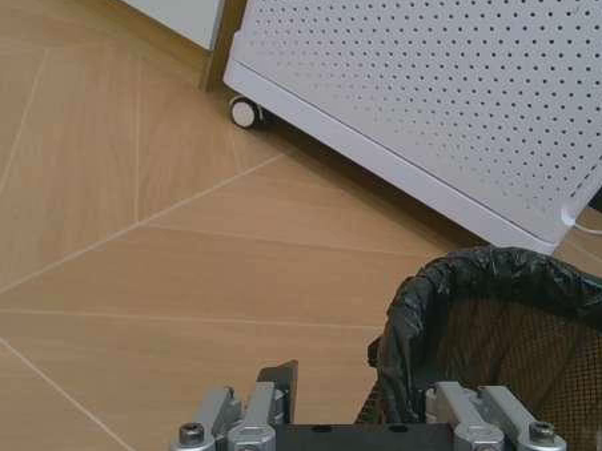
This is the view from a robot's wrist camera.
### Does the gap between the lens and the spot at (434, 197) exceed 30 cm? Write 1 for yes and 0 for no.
1

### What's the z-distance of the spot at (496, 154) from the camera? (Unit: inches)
Roughly 26.6 in.

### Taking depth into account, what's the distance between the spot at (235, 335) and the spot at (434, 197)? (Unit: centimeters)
That's roughly 36.5 cm.

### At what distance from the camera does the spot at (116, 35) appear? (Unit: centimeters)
Approximately 100.0 cm.

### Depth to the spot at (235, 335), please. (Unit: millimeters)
Approximately 525 mm.

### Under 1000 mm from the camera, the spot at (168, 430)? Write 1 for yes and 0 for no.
1

